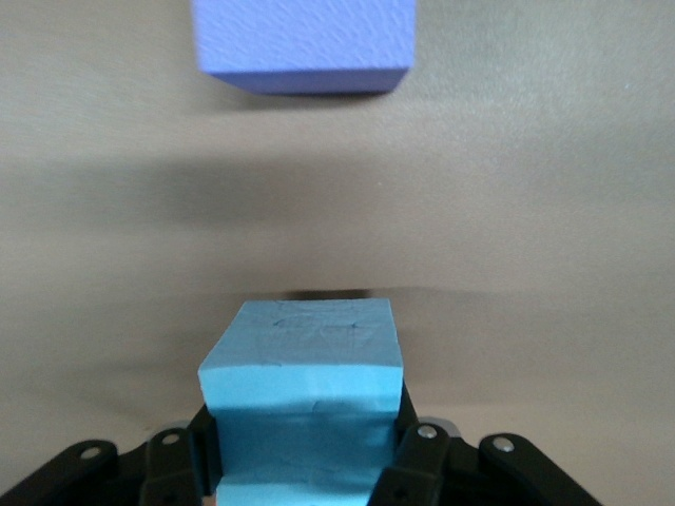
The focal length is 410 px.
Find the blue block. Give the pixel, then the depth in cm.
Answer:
[302, 357], 12.3 cm

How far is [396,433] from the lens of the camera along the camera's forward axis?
12.8 cm

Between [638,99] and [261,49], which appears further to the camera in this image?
[638,99]

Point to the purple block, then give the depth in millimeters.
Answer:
(302,41), 105 millimeters

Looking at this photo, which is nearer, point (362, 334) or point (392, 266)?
point (362, 334)

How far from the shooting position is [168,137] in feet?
0.562

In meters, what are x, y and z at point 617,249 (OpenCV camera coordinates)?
(0.120, -0.002, 0.176)

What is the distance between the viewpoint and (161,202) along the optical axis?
179 mm

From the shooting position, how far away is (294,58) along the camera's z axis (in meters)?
0.105

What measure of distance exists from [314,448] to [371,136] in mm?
119

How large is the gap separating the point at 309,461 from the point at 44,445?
17.8 centimetres

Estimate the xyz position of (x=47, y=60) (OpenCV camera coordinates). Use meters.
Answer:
(-0.119, -0.079, 0.165)

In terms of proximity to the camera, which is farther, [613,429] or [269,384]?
[613,429]

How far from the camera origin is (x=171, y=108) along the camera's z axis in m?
0.168

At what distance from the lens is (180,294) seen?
191 mm

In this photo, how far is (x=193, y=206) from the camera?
0.588ft

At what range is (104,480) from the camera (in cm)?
10.5

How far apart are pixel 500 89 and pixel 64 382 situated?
24.8cm

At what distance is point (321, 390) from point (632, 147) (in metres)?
0.156
